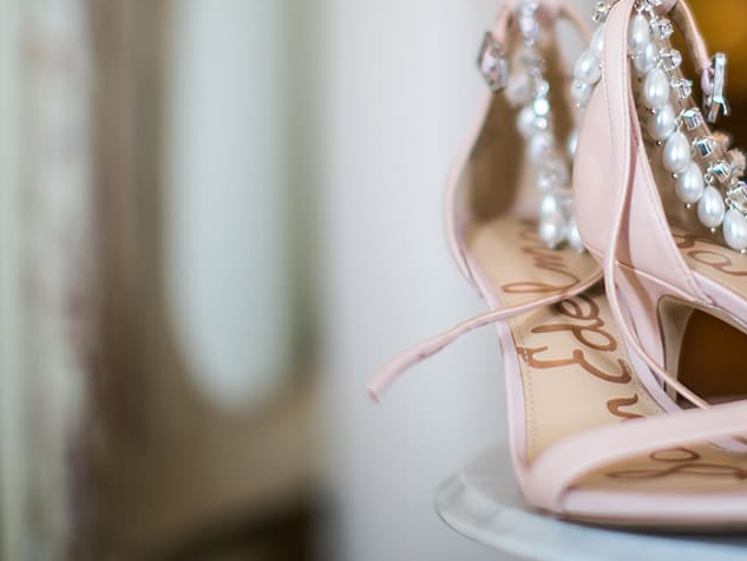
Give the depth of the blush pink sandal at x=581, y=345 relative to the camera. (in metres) Depth: 0.480m.
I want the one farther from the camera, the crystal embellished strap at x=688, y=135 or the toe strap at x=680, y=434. I think the crystal embellished strap.
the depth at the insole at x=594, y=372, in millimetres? Depth: 469mm.
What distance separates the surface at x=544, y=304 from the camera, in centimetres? 47.8cm.
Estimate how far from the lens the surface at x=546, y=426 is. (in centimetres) Maybe 44.2cm.
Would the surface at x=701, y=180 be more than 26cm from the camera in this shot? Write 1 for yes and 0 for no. 1
